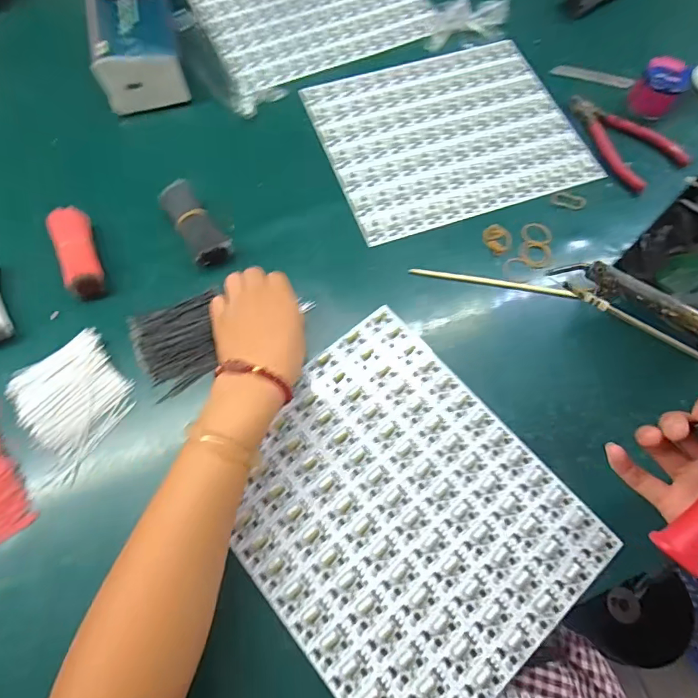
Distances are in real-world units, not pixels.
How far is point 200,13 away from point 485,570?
72.6 centimetres

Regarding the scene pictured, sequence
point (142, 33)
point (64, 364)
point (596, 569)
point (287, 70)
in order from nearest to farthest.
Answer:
1. point (596, 569)
2. point (64, 364)
3. point (142, 33)
4. point (287, 70)

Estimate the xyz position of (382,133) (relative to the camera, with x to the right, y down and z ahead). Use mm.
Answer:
(40, -255, 539)

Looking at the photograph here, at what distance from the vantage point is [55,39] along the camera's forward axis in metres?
0.56

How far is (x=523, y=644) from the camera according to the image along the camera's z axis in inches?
13.55

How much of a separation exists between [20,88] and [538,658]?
84.5 centimetres

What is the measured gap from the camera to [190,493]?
30.5 centimetres

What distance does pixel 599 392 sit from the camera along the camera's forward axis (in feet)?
1.40

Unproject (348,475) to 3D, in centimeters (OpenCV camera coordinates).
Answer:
(-0.1, 10.9, 39.2)

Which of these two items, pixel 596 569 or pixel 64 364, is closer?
pixel 596 569

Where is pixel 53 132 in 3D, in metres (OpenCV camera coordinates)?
(-0.345, -0.253, 0.532)

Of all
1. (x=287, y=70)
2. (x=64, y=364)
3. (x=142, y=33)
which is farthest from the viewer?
(x=287, y=70)

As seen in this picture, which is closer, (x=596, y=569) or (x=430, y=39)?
(x=596, y=569)

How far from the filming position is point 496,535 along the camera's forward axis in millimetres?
375

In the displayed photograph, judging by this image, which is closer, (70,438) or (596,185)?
(70,438)

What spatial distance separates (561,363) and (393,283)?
0.593ft

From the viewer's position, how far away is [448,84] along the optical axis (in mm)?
573

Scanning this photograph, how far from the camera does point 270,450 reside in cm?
40.0

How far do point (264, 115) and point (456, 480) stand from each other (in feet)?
1.51

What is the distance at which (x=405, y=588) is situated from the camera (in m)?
0.36

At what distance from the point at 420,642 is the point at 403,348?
24.3 cm

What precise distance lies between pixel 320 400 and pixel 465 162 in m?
0.33

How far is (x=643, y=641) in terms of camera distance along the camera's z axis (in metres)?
0.77
